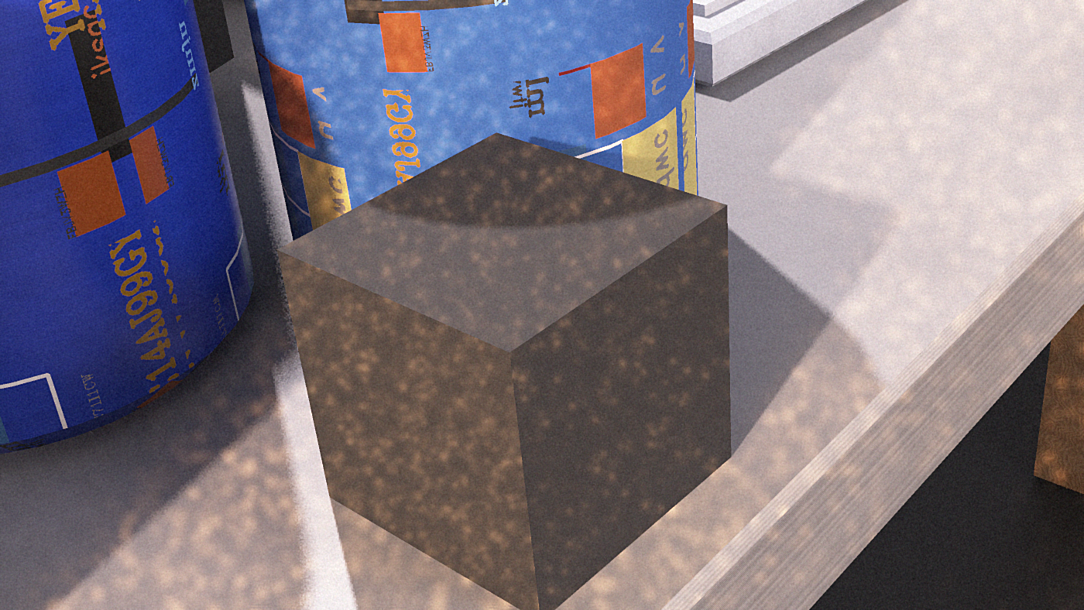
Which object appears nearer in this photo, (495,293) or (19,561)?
(495,293)

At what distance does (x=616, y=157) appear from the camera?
9.50 inches

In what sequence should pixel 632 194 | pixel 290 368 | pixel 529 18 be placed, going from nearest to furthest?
pixel 632 194 → pixel 529 18 → pixel 290 368

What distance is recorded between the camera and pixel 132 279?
22.6 cm

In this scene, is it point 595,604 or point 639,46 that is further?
point 639,46

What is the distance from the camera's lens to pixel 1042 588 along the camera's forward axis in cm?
146.9

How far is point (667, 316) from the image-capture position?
19.2 centimetres

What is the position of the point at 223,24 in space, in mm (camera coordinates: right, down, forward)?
(-86, -76, 378)

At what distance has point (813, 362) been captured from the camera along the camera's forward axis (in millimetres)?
238

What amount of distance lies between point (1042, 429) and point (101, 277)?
4.942 ft

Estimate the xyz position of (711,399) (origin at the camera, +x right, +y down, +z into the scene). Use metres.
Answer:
(0.025, 0.014, 0.208)

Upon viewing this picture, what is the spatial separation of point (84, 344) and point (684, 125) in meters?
0.11

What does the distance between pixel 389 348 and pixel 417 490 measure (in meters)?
0.02

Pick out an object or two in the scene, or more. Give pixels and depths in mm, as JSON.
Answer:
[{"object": "cube", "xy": [516, 361], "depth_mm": 169}]

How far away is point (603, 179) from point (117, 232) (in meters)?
0.08

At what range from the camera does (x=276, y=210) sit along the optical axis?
0.995ft

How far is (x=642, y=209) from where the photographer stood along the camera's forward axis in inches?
7.70

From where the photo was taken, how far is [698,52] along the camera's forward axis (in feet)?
1.10
